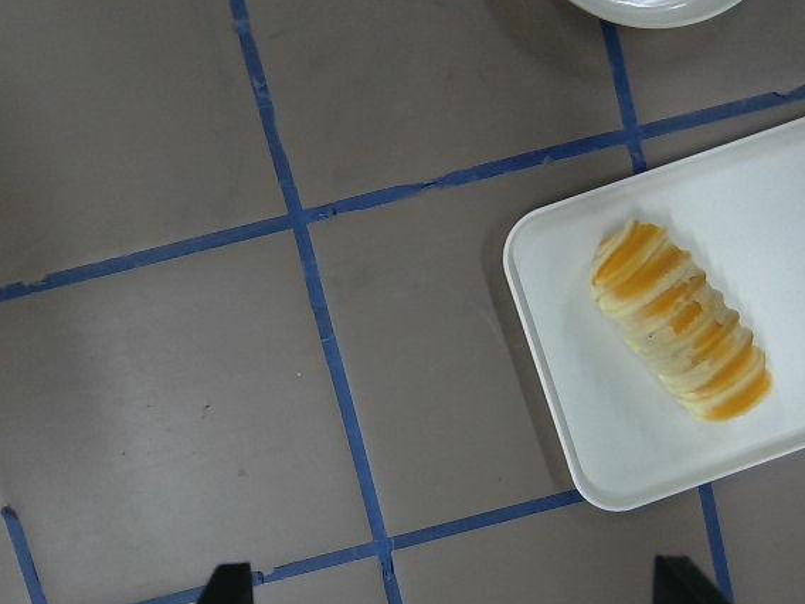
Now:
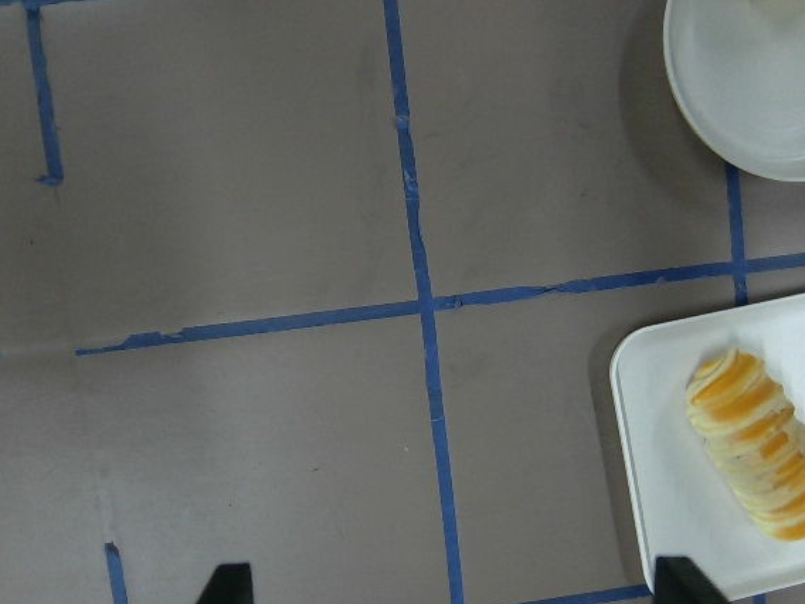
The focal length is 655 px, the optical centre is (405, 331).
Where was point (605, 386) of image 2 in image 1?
[502, 280]
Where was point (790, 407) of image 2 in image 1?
[700, 274]
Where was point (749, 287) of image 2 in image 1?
[646, 154]
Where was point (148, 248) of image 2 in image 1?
out of view
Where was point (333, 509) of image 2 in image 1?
[232, 446]
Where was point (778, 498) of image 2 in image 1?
[700, 374]
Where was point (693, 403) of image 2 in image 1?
[594, 284]
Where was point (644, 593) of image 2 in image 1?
[576, 499]
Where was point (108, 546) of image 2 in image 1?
[5, 510]
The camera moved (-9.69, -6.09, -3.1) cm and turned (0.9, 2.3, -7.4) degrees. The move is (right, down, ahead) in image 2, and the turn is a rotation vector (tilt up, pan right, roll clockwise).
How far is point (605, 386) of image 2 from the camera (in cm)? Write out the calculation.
Same point in image 1: (502, 280)
Lens distortion: small
Corrected for the turn = (502, 280) rotated by (-0.9, -2.3, 7.4) degrees = (480, 302)
Parallax in x = 480 - 605 = -125 px
Pixels from centre = 480 - 405 = 75 px
Depth = (focal length * move right - pixels from centre * move ahead) / parallax = (655 * (-9.69) - 75 * (-3.1)) / (-125) = (-6346.95 - (-232.5)) / (-125) = -6114.45 / (-125) = 48.9 cm
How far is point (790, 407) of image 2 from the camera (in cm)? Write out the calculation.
Same point in image 1: (700, 274)
Lens distortion: small
Corrected for the turn = (700, 274) rotated by (-0.9, -2.3, 7.4) degrees = (673, 321)
Parallax in x = 673 - 790 = -117 px
Pixels from centre = 673 - 405 = 268 px
Depth = (focal length * move right - pixels from centre * move ahead) / parallax = (655 * (-9.69) - 268 * (-3.1)) / (-117) = (-6346.95 - (-830.8)) / (-117) = -5516.15 / (-117) = 47.1 cm
